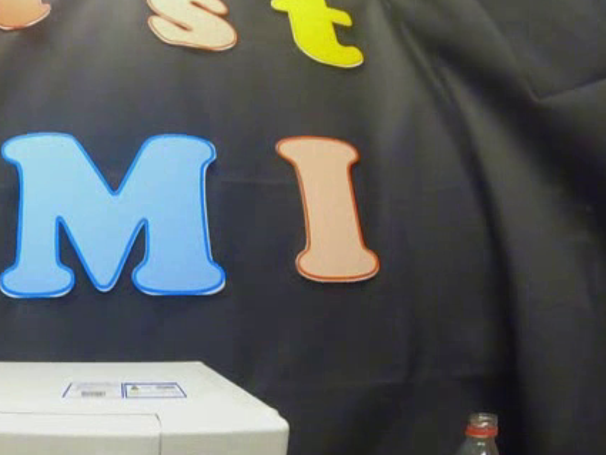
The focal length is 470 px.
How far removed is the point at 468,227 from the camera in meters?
0.90

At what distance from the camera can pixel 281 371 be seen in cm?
68.7

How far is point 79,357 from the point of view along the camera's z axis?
0.58 meters

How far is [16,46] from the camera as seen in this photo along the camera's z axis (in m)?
0.73

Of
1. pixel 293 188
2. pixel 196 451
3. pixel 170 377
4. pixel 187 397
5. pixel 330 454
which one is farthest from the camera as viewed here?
pixel 293 188

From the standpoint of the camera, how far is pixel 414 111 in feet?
3.15

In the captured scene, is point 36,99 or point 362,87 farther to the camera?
point 362,87

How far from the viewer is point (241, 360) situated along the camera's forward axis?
0.67 meters

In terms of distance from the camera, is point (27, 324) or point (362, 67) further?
point (362, 67)

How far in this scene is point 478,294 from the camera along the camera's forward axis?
0.86 meters

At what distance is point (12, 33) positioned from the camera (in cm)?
74.0

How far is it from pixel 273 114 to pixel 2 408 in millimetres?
757

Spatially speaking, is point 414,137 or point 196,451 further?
point 414,137

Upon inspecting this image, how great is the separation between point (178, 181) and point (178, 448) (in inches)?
23.17

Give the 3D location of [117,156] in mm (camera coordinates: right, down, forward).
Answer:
(-284, -140, 711)

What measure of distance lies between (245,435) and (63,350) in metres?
0.49

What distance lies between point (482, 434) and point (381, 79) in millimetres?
842

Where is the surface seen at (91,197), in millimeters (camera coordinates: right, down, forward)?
(-315, -61, 668)

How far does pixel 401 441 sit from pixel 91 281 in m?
0.60

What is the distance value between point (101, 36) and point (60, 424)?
85.6cm

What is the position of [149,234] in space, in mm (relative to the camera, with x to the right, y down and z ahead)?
(-231, 10, 682)

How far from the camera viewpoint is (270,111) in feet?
2.80

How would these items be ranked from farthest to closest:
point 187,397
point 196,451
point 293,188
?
point 293,188 > point 187,397 > point 196,451
